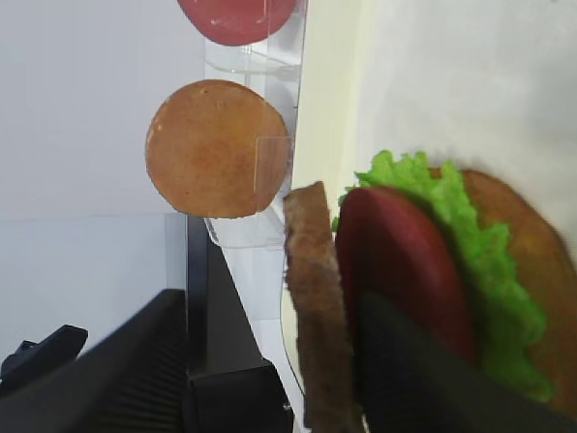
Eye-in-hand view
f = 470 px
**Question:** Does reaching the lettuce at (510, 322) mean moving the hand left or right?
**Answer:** I'd say right.

